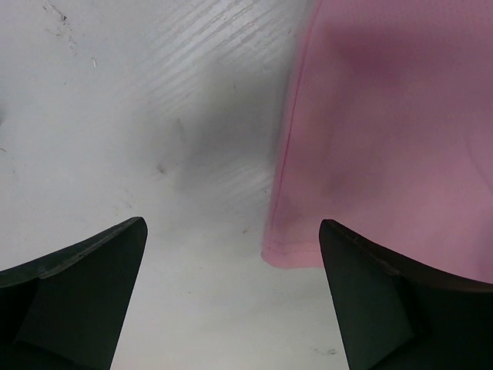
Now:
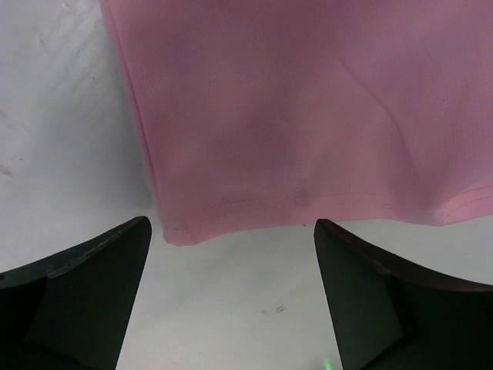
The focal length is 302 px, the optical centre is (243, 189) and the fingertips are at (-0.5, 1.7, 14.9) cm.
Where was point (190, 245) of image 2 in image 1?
[283, 269]
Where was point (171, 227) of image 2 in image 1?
[272, 249]
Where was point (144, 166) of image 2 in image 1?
[270, 192]
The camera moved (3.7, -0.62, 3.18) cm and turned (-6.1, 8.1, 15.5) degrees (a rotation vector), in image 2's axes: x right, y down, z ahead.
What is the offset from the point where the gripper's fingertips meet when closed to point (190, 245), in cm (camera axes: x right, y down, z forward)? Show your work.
In image 1: (283, 269)
Lens distortion: small
With the camera's turn undone = (283, 269) rotated by (6.1, -8.1, -15.5) degrees = (255, 228)
Disparity in x = 255 - 190 = 65 px
Pixels from centre = 255 - 243 = 12 px
Depth = (focal length * move right - pixels from centre * move ahead) / disparity = (302 * 3.7 - 12 * 3.18) / 65 = (1117.4 - 38.16) / 65 = 1079.24 / 65 = 16.6 cm
Right of the camera = (x - centre x) * depth / focal length = (190 - 243) * 16.6 / 302 = -2.9 cm
Down from the camera = (y - centre y) * depth / focal length = (245 - 189) * 16.6 / 302 = 3.1 cm
Offset = (right, down, depth) - fingertips = (-2.9, 3.1, 16.6) - (-0.5, 1.7, 14.9) = (-2.4, 1.4, 1.7) cm
Between the fingers? no
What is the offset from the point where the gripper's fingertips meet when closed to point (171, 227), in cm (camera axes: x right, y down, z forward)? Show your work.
In image 1: (272, 249)
Lens distortion: small
With the camera's turn undone = (272, 249) rotated by (6.1, -8.1, -15.5) degrees = (240, 212)
Disparity in x = 240 - 171 = 69 px
Pixels from centre = 240 - 243 = -3 px
Depth = (focal length * move right - pixels from centre * move ahead) / disparity = (302 * 3.7 - (-3) * 3.18) / 69 = (1117.4 - (-9.54)) / 69 = 1126.94 / 69 = 16.3 cm
Right of the camera = (x - centre x) * depth / focal length = (171 - 243) * 16.3 / 302 = -3.9 cm
Down from the camera = (y - centre y) * depth / focal length = (227 - 189) * 16.3 / 302 = 2.1 cm
Offset = (right, down, depth) - fingertips = (-3.9, 2.1, 16.3) - (-0.5, 1.7, 14.9) = (-3.4, 0.4, 1.4) cm
Between the fingers? maybe
